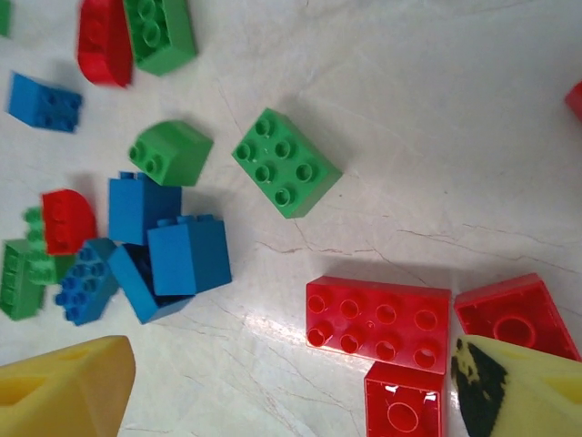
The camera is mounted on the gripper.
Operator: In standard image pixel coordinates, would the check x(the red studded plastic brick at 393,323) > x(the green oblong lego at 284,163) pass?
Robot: Yes
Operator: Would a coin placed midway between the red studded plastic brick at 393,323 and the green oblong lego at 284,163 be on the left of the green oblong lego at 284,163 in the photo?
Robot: No
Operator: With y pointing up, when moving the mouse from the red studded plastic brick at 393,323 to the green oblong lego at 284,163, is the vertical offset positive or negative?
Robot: Positive
